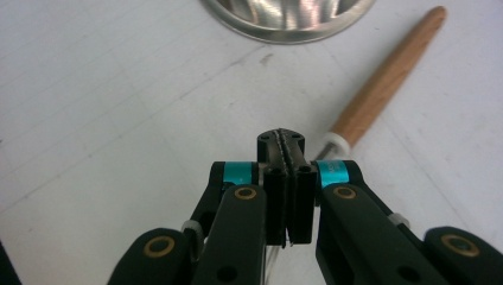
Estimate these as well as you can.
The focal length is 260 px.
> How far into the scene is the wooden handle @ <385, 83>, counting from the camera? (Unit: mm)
157
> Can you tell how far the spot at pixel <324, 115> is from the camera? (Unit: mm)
171
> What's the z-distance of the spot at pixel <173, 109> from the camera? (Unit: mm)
175
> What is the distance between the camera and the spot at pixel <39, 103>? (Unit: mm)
178
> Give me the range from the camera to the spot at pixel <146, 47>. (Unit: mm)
183
